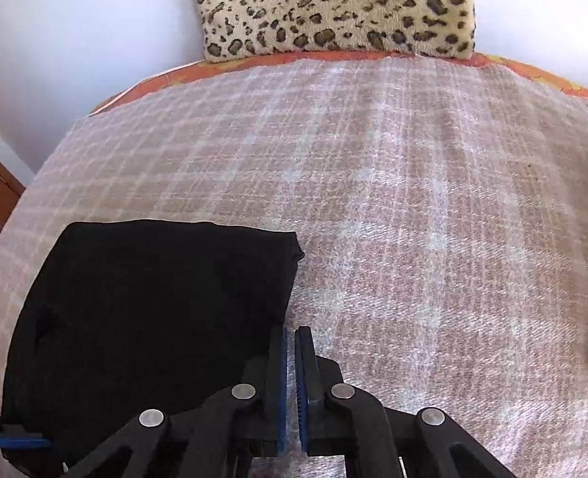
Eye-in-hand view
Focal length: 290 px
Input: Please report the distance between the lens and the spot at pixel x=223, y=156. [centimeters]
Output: about 21.7 centimeters
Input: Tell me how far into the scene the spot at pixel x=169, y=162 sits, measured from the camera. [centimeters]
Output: about 23.3 centimeters
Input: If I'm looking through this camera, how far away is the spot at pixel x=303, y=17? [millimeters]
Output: about 283 millimeters
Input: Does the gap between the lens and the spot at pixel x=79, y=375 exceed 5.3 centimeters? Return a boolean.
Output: true
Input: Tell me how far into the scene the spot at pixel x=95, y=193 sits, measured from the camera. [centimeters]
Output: about 24.7 centimeters
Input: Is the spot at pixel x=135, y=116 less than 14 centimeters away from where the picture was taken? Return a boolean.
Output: false
